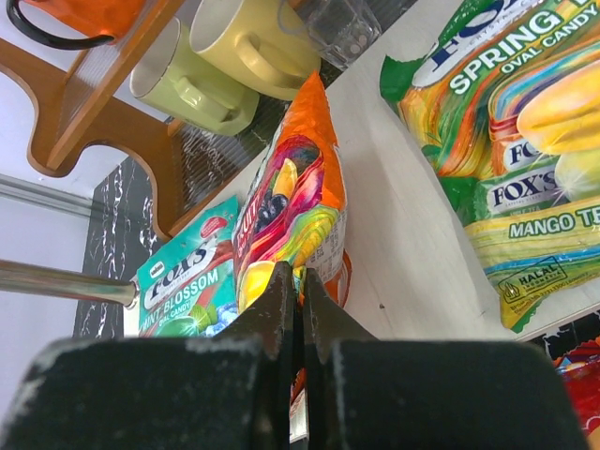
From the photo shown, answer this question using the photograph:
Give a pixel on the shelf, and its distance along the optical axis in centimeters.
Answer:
[412, 244], 18.8 centimeters

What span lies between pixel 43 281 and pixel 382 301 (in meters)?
0.286

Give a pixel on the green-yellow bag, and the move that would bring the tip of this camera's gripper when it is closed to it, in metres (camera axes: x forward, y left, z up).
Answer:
(506,141), offset (-0.010, -0.079, 0.053)

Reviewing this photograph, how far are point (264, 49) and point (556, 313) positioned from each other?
0.882 feet

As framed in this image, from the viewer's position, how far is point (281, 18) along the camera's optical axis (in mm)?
294

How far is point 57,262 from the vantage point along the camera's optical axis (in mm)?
687

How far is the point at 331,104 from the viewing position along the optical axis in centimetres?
25.6

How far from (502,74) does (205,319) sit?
0.704 ft

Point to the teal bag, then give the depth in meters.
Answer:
(187, 281), 0.272 meters

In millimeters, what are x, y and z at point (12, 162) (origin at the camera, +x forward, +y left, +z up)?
(634, 508, 116)

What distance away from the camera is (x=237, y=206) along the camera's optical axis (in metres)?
0.283

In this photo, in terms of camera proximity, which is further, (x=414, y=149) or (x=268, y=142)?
(x=268, y=142)

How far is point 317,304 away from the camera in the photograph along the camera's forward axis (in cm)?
10.2

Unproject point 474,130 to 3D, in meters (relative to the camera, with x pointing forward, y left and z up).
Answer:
(0.153, -0.072, 0.041)

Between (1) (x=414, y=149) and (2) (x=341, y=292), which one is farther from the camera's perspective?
(1) (x=414, y=149)

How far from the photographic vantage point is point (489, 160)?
5.71 inches

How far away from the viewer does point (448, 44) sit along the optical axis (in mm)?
178

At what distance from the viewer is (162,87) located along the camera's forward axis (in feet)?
1.060

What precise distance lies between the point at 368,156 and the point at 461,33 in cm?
7.8

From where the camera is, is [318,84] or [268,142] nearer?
[318,84]

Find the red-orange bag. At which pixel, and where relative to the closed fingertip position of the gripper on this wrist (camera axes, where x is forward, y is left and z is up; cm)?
(295, 178), offset (0.0, 0.1, 4.0)
